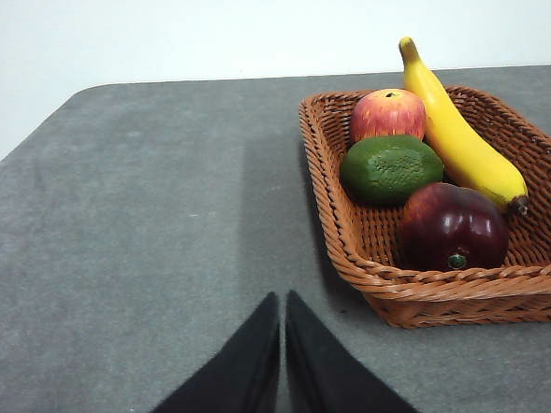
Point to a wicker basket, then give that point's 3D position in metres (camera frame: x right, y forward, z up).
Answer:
(416,291), at (0.069, 0.207, -0.041)

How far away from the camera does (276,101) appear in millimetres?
607

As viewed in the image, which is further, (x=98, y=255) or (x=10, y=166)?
(x=10, y=166)

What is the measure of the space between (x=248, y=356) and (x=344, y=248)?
149mm

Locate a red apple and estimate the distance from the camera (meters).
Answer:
(388, 115), 0.367 meters

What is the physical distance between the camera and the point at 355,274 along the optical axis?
0.214 m

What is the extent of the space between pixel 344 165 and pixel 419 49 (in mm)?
444

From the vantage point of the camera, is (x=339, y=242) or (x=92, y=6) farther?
(x=92, y=6)

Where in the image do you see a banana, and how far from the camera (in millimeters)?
(458, 136), 365 millimeters

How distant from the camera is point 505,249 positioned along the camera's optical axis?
253mm

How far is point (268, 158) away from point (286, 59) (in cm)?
29.6

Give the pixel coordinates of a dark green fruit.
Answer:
(390, 169)

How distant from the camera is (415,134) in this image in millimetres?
371

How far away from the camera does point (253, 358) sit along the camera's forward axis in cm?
8.5

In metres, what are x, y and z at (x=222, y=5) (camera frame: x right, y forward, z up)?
(-0.080, 0.638, 0.303)

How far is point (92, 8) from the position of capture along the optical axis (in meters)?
0.634

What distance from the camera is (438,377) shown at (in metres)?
0.232

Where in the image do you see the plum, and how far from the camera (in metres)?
[453,226], 0.252 metres

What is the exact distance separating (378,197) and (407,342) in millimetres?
119

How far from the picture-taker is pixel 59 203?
15.61 inches

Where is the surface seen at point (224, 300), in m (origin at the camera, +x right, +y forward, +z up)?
(-0.034, 0.285, -0.063)

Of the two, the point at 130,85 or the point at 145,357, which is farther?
the point at 130,85
